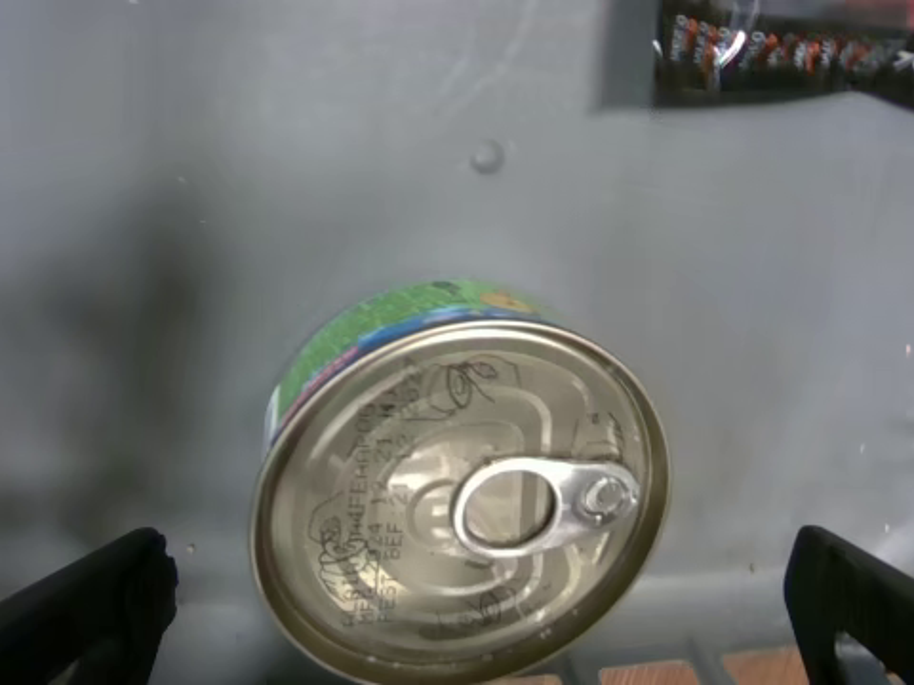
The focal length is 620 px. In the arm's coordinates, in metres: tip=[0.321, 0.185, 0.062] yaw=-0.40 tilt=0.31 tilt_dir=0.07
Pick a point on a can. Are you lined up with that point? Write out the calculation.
Can: pixel (465, 486)
Spot straight below the gripper: (454, 514)
Offset right in the image: about 0.002 m
Offset up in the image: about 0.005 m
Image right, in the arm's axes = (cos(yaw), sin(yaw)) = (cos(-0.40), sin(-0.40)) = (0.921, -0.389)
Image up, in the arm's axes = (-sin(yaw), cos(yaw)) = (0.389, 0.921)
Move = offset right * image right + offset up * image up = 0.002 * (0.921, -0.389) + 0.005 * (0.389, 0.921) = (0.004, 0.004) m
Target = tip + move = (0.321, 0.185) + (0.004, 0.004) = (0.325, 0.189) m
Distance to move = sqrt(0.004^2 + 0.004^2) = 0.006 m
Lined up (within 0.02 m)? 0.006 < 0.02, so yes
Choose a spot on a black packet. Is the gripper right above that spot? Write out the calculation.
Black packet: pixel (735, 58)
Spot straight below the gripper: (454, 514)
Offset right in the image: about 0.060 m
Offset up in the image: about 0.077 m
Image right, in the arm's axes = (cos(yaw), sin(yaw)) = (cos(-0.40), sin(-0.40)) = (0.921, -0.389)
Image up, in the arm's axes = (-sin(yaw), cos(yaw)) = (0.389, 0.921)
Move = offset right * image right + offset up * image up = 0.060 * (0.921, -0.389) + 0.077 * (0.389, 0.921) = (0.085, 0.048) m
Target = tip + move = (0.321, 0.185) + (0.085, 0.048) = (0.406, 0.233) m
Distance to move = sqrt(0.085^2 + 0.048^2) = 0.098 m
Lined up (within 0.02 m)? 0.098 >= 0.02, so no
